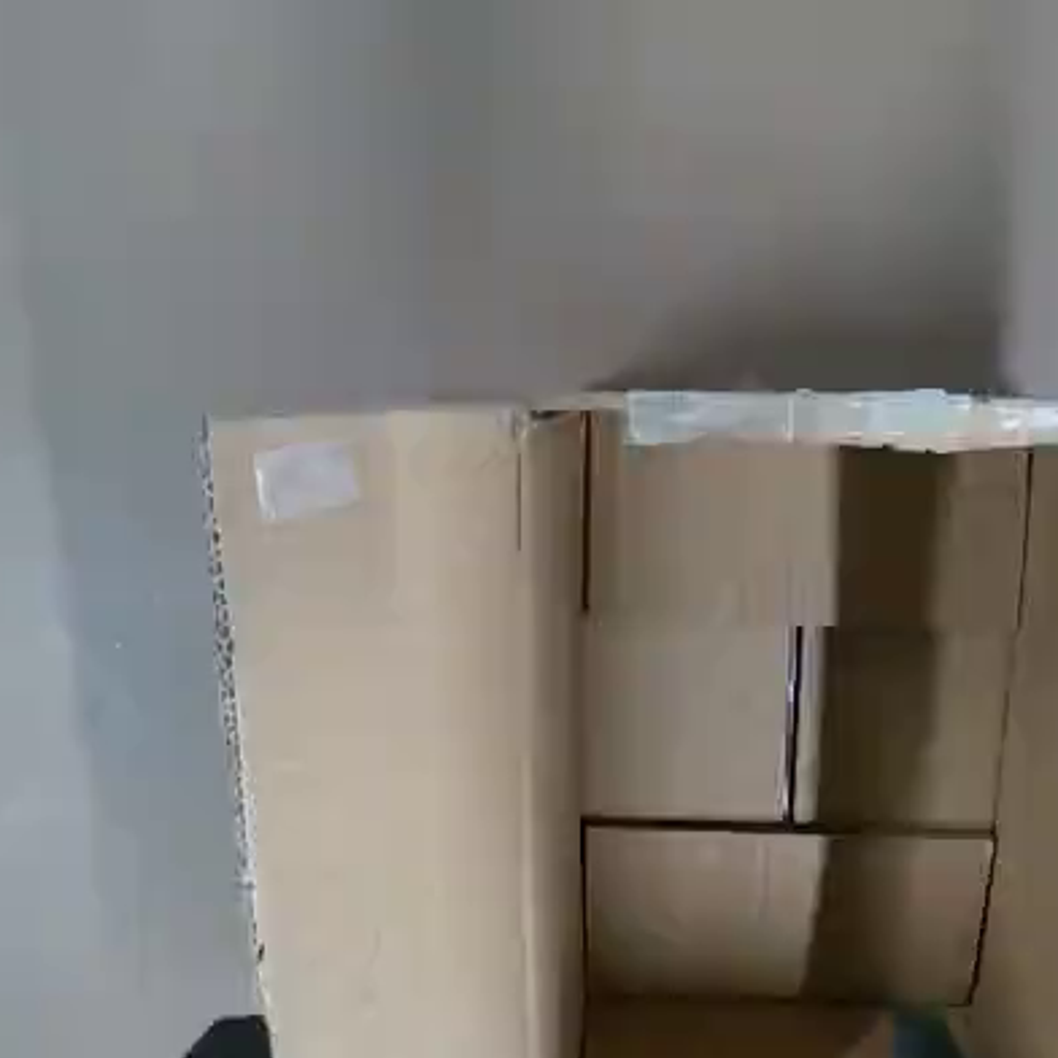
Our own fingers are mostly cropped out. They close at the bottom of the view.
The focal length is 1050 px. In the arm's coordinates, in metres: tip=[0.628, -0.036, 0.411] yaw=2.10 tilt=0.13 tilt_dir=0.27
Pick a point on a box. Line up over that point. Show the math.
Box: pixel (781, 811)
Where the gripper would land: (657, 583)
Error right in the picture ≈ 0.064 m
Error up in the picture ≈ -0.117 m
Picture right, in the arm's axes = (cos(yaw), sin(yaw)) = (cos(2.10), sin(2.10)) = (-0.505, 0.863)
Picture up, in the arm's axes = (-sin(yaw), cos(yaw)) = (-0.863, -0.505)
Move = error right × picture right + error up × picture up = 0.064 × (-0.505, 0.863) + (-0.117) × (-0.863, -0.505) = (0.069, 0.114) m
New position = tip + move = (0.628, -0.036) + (0.069, 0.114) = (0.697, 0.078) m
Length of the move = √(0.069² + 0.114²) = 0.133 m
Already lined up (within 0.02 m)? 0.133 ≥ 0.02, so no
